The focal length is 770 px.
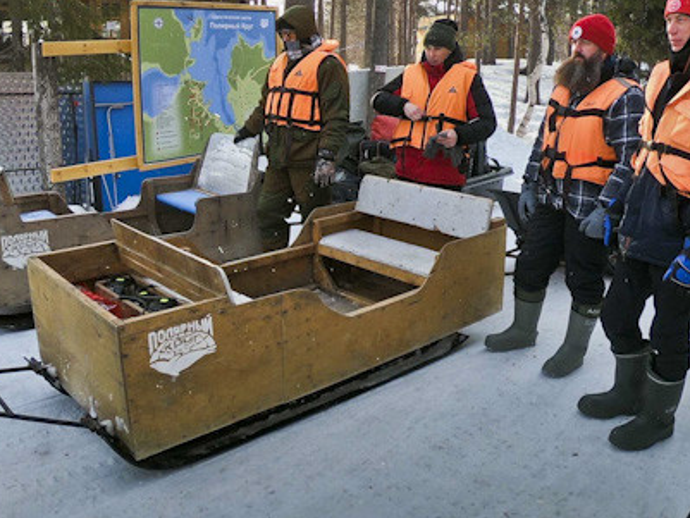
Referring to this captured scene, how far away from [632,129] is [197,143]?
14.5 ft

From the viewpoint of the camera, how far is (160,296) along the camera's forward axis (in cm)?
394

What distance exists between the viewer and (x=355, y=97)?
9.51 metres

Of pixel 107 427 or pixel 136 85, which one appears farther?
pixel 136 85

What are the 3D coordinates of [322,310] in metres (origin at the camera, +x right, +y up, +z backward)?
(-0.12, -0.25, -3.78)

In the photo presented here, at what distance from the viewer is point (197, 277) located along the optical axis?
376 centimetres

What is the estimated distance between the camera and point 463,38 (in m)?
20.7

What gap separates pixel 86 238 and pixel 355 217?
1.88 metres

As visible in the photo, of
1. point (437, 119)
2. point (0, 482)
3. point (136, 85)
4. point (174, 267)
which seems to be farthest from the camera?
point (136, 85)

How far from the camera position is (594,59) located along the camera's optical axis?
4.21 m

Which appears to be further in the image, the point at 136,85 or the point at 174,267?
the point at 136,85

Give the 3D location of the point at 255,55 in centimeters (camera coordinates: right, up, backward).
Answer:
(-96, 217, -807)

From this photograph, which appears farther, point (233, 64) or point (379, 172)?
point (233, 64)

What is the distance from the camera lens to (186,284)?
3815mm

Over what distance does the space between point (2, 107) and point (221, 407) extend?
604cm

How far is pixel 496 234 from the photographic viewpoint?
15.3ft

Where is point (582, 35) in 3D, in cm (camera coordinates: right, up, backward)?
(123, 118, -420)

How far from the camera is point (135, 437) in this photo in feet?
10.3

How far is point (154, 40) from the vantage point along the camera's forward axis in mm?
6804

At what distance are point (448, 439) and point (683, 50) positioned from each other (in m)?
2.00

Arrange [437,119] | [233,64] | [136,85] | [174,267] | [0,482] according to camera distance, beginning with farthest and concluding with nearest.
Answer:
[233,64], [136,85], [437,119], [174,267], [0,482]

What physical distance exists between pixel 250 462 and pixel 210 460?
18 centimetres

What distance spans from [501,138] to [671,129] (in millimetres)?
11613
